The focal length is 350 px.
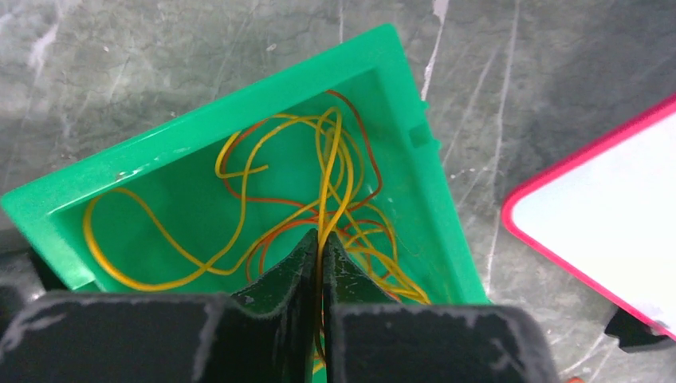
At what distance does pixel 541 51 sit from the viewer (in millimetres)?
197

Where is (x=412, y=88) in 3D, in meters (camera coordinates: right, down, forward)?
(0.023, -0.032, 0.104)

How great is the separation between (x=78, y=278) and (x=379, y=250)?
0.142m

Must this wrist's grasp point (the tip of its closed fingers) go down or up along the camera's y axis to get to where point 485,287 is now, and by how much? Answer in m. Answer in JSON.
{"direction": "down", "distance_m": 0.047}

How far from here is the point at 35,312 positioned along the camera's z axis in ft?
0.110

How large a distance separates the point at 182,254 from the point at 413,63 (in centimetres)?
14.9

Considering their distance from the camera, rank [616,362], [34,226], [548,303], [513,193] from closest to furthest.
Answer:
[34,226] → [513,193] → [548,303] → [616,362]

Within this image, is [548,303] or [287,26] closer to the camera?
[287,26]

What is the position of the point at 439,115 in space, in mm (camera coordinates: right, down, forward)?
(58, -44, 194)

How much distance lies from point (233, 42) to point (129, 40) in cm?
4.6

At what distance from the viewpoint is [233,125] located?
0.323 ft

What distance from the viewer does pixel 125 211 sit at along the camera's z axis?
13.1cm

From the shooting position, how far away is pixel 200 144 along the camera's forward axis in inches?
3.86

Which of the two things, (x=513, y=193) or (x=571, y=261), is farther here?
(x=571, y=261)

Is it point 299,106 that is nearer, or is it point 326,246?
point 326,246

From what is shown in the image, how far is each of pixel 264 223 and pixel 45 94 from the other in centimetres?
11.4

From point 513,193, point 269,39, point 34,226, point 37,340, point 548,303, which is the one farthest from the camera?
point 548,303

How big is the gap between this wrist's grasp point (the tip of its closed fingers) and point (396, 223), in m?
0.050

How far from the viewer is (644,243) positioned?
0.627 feet

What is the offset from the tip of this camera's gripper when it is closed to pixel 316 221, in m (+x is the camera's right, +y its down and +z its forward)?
(-0.005, -0.003, 0.036)

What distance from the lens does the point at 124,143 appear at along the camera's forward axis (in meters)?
0.094

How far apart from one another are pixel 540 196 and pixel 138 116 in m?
0.209

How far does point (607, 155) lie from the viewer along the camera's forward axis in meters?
0.159

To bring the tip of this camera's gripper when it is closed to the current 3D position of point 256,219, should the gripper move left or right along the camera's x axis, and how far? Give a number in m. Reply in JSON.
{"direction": "left", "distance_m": 0.037}

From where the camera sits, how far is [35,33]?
14.6 cm

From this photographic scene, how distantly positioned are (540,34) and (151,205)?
227 millimetres

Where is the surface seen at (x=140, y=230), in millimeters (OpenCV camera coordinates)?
(-79, 15, 138)
